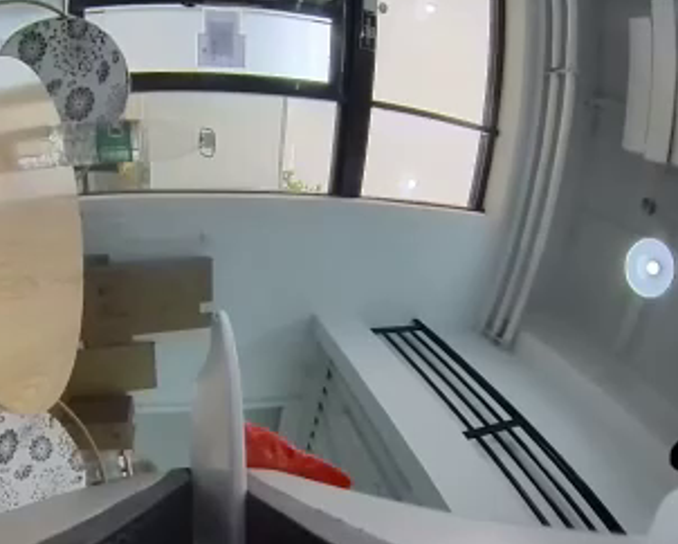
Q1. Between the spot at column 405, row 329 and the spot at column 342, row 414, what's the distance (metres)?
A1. 1.13 m.

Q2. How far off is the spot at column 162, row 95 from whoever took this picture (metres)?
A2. 2.42 m.

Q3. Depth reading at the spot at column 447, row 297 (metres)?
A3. 4.02 m.

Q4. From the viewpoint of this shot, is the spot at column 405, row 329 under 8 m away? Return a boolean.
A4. True

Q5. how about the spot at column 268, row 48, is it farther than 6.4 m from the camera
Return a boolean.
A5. False

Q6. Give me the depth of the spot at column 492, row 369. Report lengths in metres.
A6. 3.48 m.

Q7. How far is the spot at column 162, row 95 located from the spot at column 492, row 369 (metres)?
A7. 3.98 m.

